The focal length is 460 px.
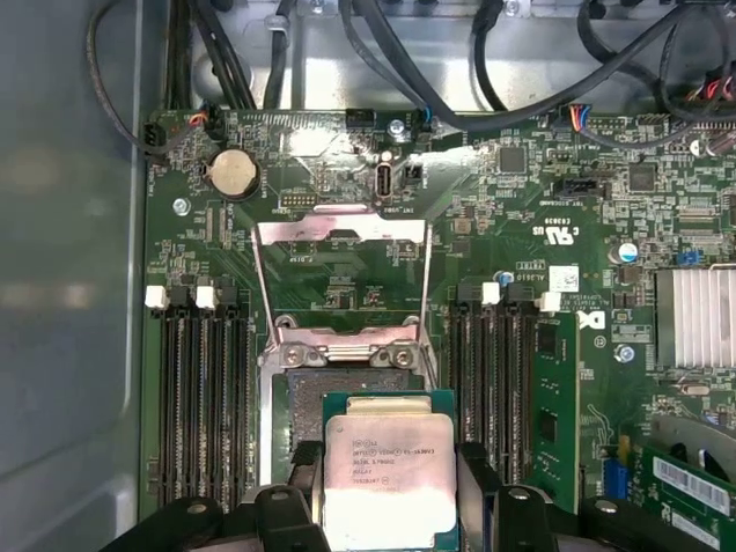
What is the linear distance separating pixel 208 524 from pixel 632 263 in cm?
19.4

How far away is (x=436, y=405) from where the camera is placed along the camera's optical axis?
159 millimetres

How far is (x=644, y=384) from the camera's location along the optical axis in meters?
0.199

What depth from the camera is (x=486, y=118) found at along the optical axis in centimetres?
19.6

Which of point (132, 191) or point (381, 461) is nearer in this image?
point (381, 461)

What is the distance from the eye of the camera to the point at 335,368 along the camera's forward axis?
19.4 centimetres

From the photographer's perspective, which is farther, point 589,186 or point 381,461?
point 589,186

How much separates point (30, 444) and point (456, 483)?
133mm

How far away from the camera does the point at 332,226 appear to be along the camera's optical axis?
0.200 m

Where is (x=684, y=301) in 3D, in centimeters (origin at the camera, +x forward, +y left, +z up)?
(19.1, -13.3, -1.1)

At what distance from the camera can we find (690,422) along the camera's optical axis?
158mm

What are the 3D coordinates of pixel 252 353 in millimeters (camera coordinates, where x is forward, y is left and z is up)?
(198, 50, -34)

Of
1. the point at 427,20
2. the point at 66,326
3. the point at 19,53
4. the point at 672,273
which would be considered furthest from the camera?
the point at 427,20

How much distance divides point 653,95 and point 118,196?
24.0 cm

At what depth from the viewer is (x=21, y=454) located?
0.433ft

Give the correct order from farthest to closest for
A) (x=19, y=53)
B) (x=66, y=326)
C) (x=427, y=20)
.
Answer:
(x=427, y=20)
(x=66, y=326)
(x=19, y=53)

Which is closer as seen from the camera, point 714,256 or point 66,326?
point 66,326

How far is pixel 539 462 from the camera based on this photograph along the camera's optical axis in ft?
0.608

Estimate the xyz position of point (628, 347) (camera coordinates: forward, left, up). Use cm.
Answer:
(19.8, -11.3, -3.1)

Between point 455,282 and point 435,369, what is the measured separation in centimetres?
3.9

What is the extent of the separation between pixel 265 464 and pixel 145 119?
16.0 centimetres

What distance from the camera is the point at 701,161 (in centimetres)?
20.6
